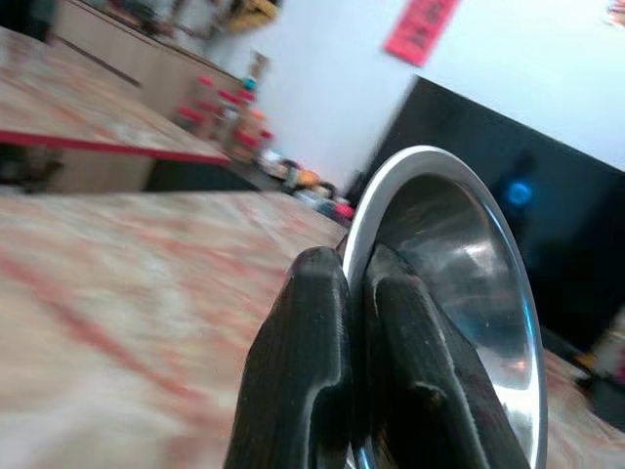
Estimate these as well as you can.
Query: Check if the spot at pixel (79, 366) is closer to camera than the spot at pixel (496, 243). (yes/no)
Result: No.
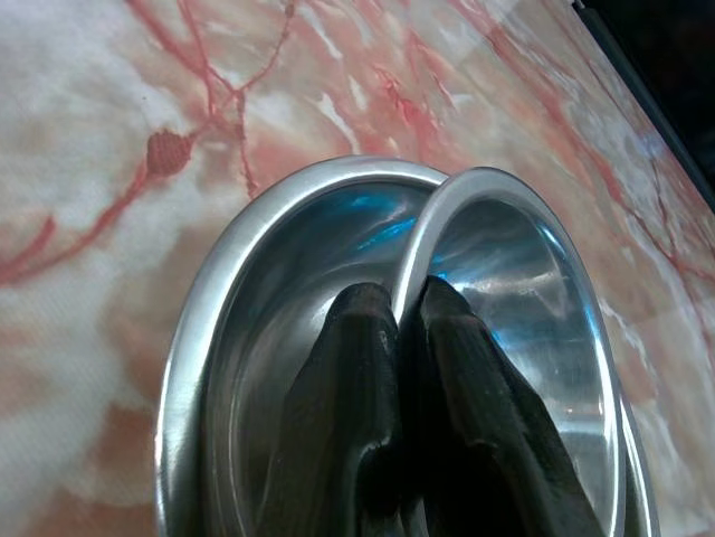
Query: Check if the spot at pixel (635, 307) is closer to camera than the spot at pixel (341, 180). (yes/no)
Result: No.
